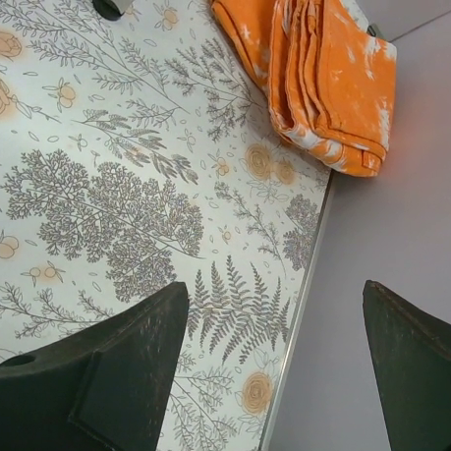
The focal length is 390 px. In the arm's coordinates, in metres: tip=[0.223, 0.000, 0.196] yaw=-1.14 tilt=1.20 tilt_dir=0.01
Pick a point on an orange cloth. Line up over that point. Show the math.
Orange cloth: pixel (324, 74)
Where the gripper would land: (92, 292)
Gap right in the image: about 0.195 m
Gap up in the image: about 0.227 m
Image right, in the arm's axes = (cos(yaw), sin(yaw)) = (cos(-1.14), sin(-1.14)) = (0.418, -0.909)
Image up, in the arm's axes = (-sin(yaw), cos(yaw)) = (0.909, 0.418)
Move = gap right * image right + gap up * image up = 0.195 * (0.418, -0.909) + 0.227 * (0.909, 0.418) = (0.288, -0.082) m
Target = tip + move = (0.223, 0.000) + (0.288, -0.082) = (0.511, -0.082) m
Distance to move = sqrt(0.288^2 + (-0.082)^2) = 0.299 m
Lined up before the move (within 0.02 m)? 0.299 >= 0.02, so no
